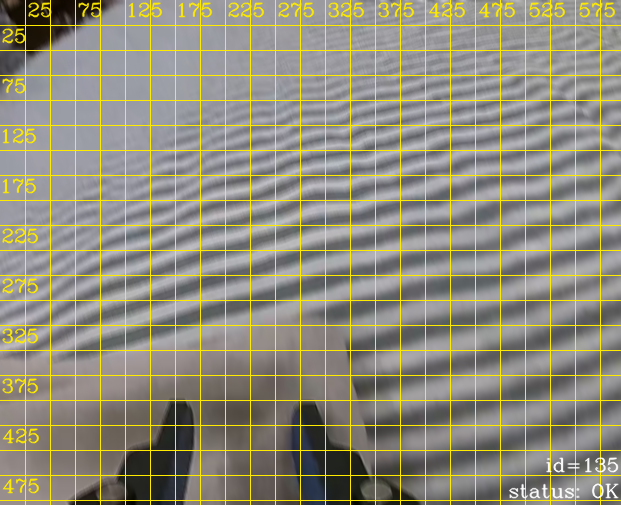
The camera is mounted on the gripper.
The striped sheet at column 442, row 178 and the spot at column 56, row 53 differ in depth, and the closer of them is the striped sheet at column 442, row 178.
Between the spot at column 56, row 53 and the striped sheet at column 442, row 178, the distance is 108 centimetres.
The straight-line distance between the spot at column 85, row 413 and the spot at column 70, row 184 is 24 centimetres.
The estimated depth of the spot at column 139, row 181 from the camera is 27 centimetres.
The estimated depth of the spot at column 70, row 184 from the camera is 31 centimetres.
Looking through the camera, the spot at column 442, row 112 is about 24 centimetres away.
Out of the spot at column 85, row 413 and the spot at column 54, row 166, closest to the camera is the spot at column 85, row 413.
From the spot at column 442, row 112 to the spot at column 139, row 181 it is 21 centimetres.
